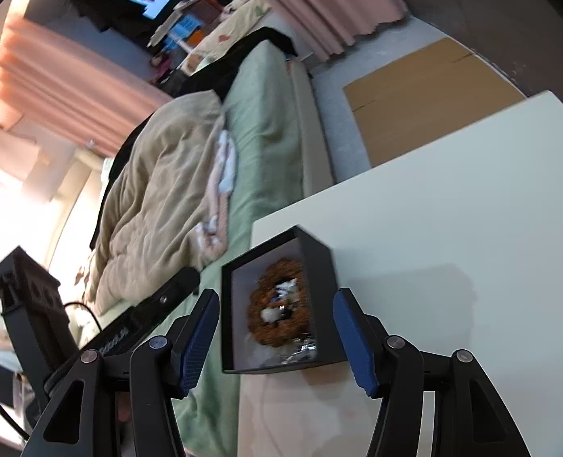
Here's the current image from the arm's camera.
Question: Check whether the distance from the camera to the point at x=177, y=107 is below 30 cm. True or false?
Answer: false

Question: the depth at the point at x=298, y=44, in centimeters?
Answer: 118.6 cm

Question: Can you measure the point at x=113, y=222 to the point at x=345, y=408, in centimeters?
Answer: 89.7 cm

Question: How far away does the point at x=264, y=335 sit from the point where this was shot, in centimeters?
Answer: 21.4 cm

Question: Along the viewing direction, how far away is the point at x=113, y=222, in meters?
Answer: 0.747 m

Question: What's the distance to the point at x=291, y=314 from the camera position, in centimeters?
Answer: 21.0 cm

